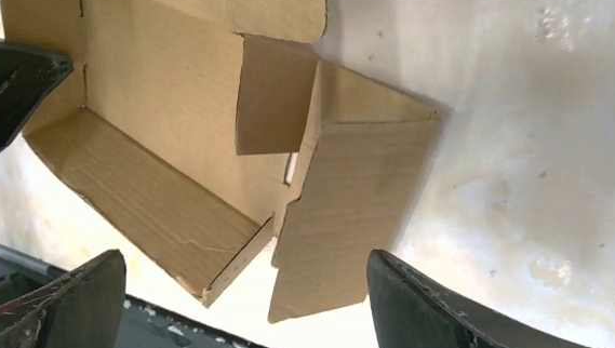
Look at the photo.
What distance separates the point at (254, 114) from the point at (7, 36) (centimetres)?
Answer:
17.1 cm.
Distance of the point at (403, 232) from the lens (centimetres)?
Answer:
18.9 cm.
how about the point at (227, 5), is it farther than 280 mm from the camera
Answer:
No.
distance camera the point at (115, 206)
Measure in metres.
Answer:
0.240 m.
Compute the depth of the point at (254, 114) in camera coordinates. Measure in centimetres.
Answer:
17.3 cm.
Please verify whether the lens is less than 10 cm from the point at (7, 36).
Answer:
No.
